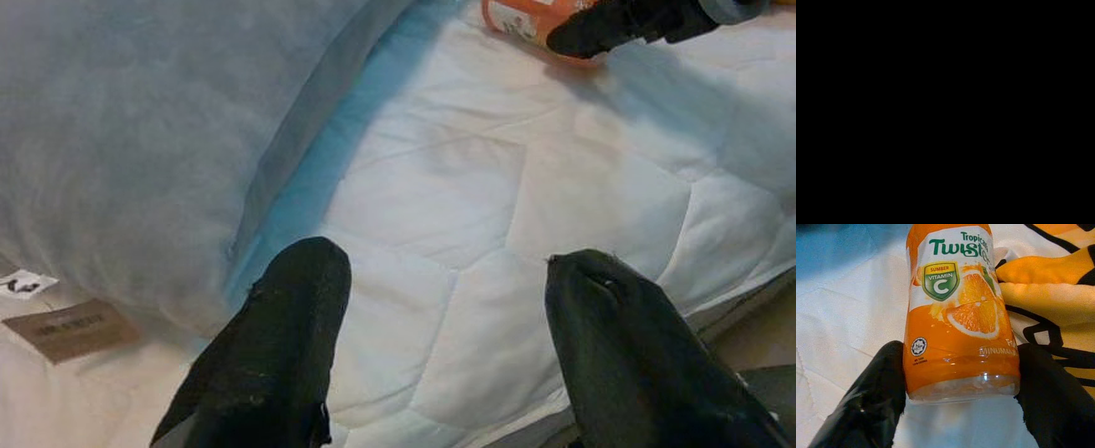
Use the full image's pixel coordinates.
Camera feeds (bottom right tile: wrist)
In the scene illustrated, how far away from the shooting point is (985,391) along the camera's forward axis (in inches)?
2.80

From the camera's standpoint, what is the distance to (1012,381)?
76 millimetres

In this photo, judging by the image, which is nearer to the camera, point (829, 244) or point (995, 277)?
point (995, 277)

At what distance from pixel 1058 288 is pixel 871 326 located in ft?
0.366

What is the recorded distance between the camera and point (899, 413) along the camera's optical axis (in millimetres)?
72

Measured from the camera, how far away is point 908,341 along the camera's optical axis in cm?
8.2

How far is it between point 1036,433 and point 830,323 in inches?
5.28

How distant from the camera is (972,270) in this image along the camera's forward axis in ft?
0.289

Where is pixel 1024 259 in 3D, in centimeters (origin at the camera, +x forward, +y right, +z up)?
(10.9, 4.6, 4.4)

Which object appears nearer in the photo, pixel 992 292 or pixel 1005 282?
pixel 992 292

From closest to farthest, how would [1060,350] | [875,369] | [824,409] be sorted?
[875,369] → [1060,350] → [824,409]

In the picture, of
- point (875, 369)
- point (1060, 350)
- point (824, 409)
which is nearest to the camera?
point (875, 369)

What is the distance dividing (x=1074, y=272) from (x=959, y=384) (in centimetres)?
7.5

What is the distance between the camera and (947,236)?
0.093m

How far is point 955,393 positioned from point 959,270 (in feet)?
0.177

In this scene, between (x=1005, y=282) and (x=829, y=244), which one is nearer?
(x=1005, y=282)

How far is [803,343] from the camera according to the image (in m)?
0.123

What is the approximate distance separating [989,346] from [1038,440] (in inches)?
1.58

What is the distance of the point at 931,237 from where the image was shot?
94mm

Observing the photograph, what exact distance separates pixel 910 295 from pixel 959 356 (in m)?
0.042

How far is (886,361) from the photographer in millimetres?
75

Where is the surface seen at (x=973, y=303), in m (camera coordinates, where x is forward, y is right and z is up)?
(0.079, 0.012, 0.013)

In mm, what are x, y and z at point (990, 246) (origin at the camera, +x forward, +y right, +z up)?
(106, 25, 50)
